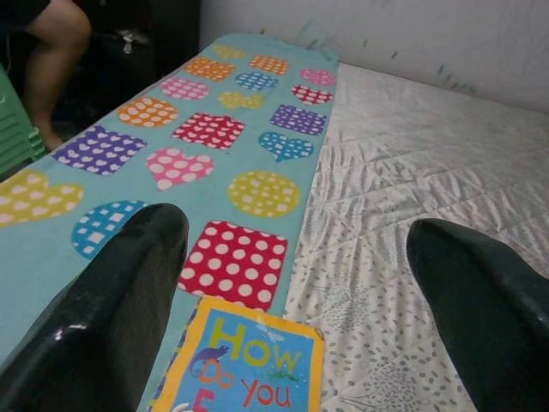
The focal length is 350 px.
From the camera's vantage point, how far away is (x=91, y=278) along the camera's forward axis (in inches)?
2.50

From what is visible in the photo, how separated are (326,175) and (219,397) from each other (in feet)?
1.572

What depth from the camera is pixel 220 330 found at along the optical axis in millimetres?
417

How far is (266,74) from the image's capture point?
3.529 ft

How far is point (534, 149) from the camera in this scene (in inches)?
39.66

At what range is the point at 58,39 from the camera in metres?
0.923

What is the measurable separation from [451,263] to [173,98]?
2.892ft

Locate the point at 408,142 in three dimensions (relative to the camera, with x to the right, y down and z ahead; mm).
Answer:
(345, -167, 902)

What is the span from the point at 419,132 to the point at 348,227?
504 mm

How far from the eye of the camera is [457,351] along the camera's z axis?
0.255 feet

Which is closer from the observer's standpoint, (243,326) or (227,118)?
(243,326)

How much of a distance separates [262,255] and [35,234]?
321 millimetres

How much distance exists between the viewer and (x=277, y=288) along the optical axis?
1.607 feet

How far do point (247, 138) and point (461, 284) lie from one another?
73.1 cm

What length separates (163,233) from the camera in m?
0.083

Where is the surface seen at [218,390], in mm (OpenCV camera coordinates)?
(-59, 189, 363)

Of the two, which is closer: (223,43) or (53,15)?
(53,15)

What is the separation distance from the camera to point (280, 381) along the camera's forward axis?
0.385 metres

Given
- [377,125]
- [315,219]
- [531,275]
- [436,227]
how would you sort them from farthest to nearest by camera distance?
[377,125] > [315,219] > [436,227] > [531,275]

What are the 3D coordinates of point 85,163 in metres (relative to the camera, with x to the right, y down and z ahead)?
(-0.339, -0.078, 0.625)

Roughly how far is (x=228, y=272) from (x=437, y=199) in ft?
1.553

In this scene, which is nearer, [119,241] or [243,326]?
[119,241]

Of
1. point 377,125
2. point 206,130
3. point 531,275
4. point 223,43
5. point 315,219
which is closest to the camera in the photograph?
point 531,275
